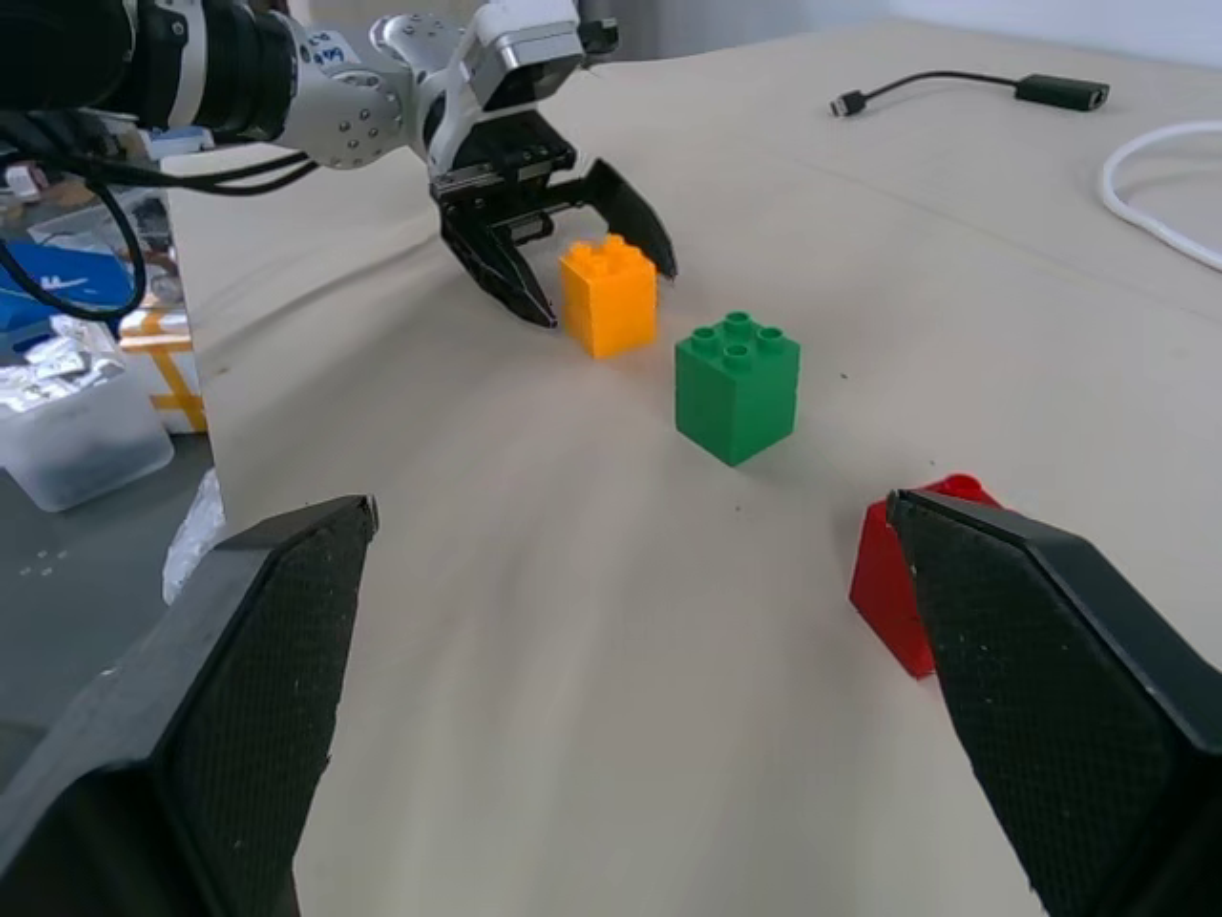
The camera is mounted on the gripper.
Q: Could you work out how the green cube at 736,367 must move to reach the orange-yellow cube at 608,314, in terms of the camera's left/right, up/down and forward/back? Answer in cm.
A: left 4.2, up 3.1, forward 6.8
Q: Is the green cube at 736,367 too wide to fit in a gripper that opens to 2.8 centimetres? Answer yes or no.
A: yes
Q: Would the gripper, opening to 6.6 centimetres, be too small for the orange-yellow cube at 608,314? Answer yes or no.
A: no
